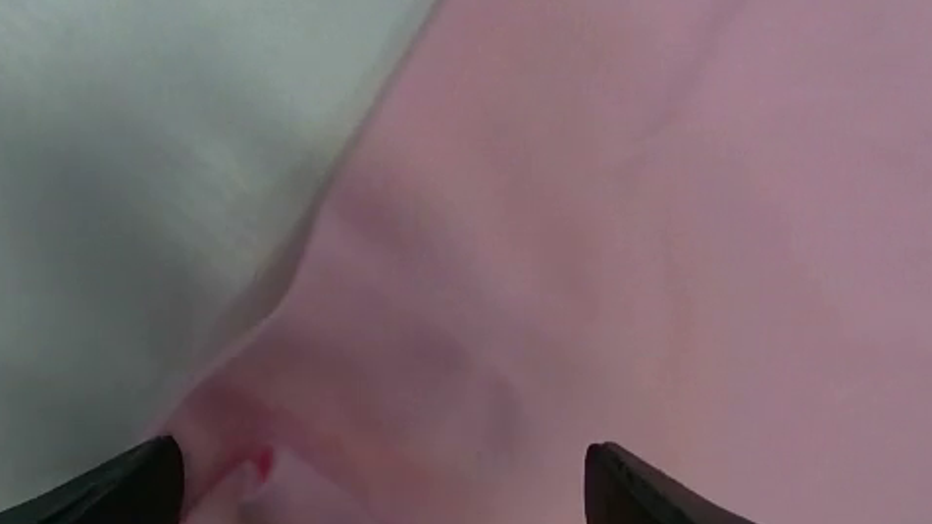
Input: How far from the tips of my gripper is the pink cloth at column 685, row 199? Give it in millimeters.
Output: 94 millimeters
